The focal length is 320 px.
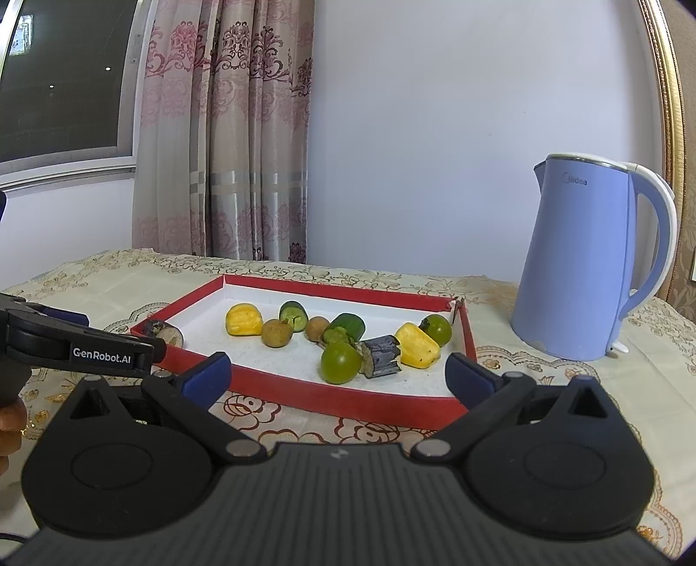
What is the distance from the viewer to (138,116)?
0.818 m

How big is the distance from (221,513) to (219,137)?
3.227 ft

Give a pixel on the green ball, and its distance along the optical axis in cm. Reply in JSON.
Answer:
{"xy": [340, 362], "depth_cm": 26.0}

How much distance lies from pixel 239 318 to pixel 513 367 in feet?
0.959

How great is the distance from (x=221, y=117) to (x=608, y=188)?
93.4 cm

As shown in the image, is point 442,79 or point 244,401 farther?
point 442,79

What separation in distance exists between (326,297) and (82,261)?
0.609m

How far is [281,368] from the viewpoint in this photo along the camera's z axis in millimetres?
287

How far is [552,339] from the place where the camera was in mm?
307

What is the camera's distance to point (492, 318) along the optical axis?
395 mm

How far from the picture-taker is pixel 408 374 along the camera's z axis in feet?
0.928

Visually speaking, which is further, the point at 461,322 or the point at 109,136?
the point at 109,136

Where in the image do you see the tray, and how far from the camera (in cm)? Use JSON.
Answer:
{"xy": [331, 394], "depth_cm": 21.9}

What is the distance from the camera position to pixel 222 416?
22.0 centimetres

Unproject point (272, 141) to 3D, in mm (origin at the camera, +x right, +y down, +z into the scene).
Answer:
(-228, -464, 1040)

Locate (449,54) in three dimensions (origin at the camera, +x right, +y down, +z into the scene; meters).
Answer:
(0.363, -0.725, 0.837)

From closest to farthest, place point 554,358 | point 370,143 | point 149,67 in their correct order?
1. point 554,358
2. point 149,67
3. point 370,143

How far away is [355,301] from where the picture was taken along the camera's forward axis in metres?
0.396

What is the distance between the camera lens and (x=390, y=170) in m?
1.091
